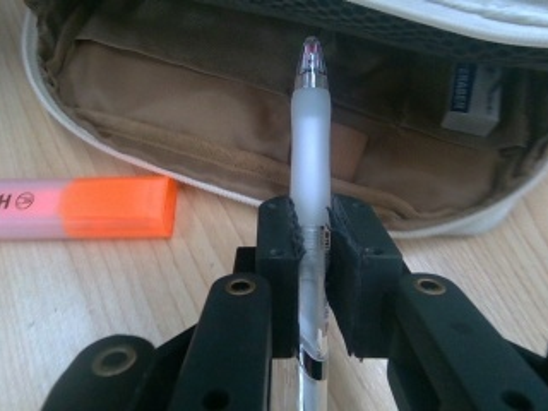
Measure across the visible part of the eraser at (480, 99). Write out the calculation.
Real size ≈ 1.8 cm
Endpoints: (451, 93), (498, 104)
Size in pixels = √((498 − 451)² + (104 − 93)²) = 48 px
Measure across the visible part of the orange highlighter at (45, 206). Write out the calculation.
Real size ≈ 2.2 cm
Endpoints: (45, 181), (46, 239)
Size in pixels = √((46 − 45)² + (239 − 181)²) = 58 px
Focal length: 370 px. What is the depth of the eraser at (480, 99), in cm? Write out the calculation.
Depth = focal length × real size / size in pixels = 370 × 1.8 / 48 = 13.9 cm
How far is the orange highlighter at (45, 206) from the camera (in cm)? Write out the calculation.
Depth = focal length × real size / size in pixels = 370 × 2.2 / 58 = 14.0 cm
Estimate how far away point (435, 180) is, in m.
0.145
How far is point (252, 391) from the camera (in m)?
0.045
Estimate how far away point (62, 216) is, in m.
0.136
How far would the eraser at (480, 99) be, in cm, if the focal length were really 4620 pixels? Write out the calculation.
Depth = focal length × real size / size in pixels = 4620 × 1.8 / 48 = 173.2 cm
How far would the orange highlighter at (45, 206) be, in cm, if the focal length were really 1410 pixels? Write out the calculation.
Depth = focal length × real size / size in pixels = 1410 × 2.2 / 58 = 53.5 cm
